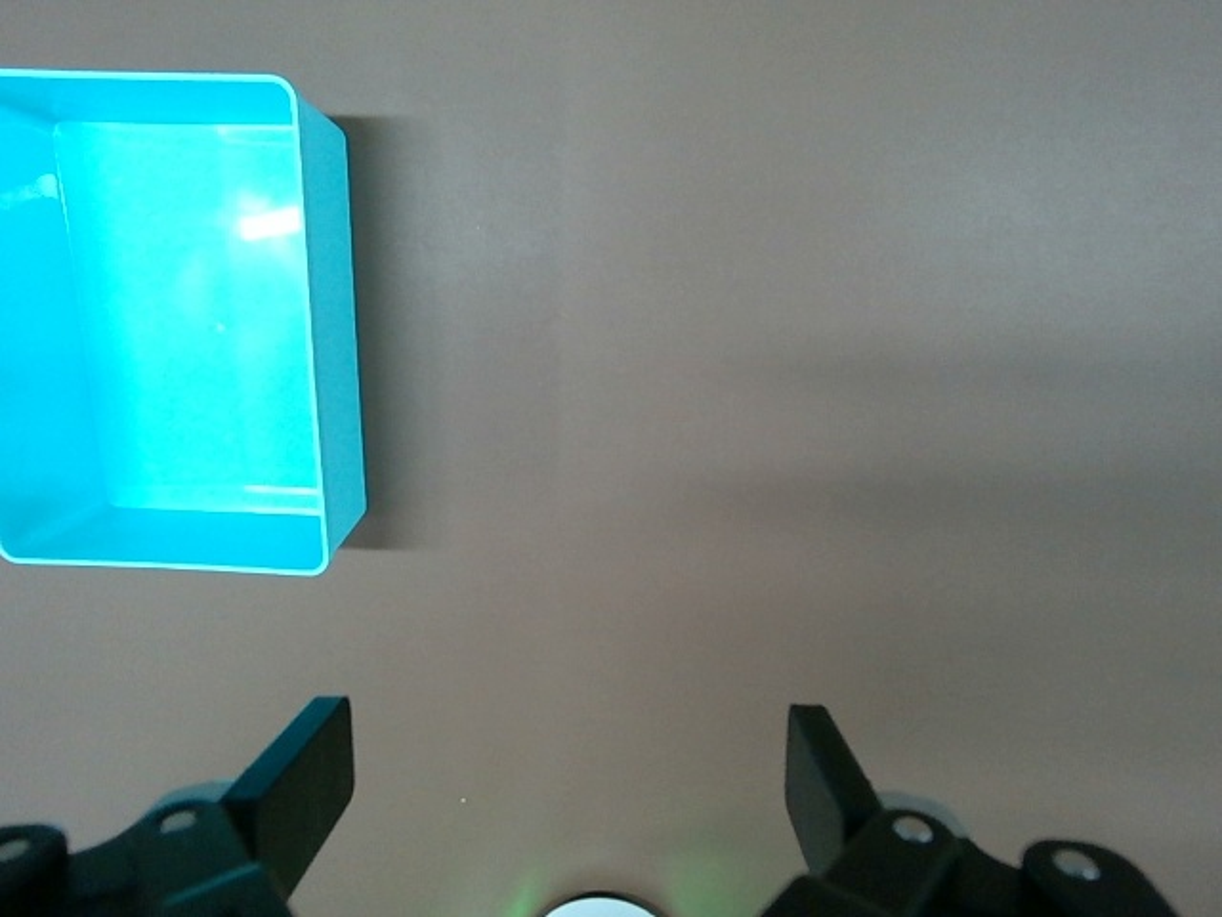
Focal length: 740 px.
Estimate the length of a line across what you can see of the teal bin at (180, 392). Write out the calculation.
Real size ≈ 32.7 cm
Edges: (182, 75), (182, 566)
Size in pixels = 566 − 75 = 491 px
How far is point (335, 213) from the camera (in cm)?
52.0
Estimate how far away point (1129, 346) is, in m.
0.558
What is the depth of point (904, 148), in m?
0.530
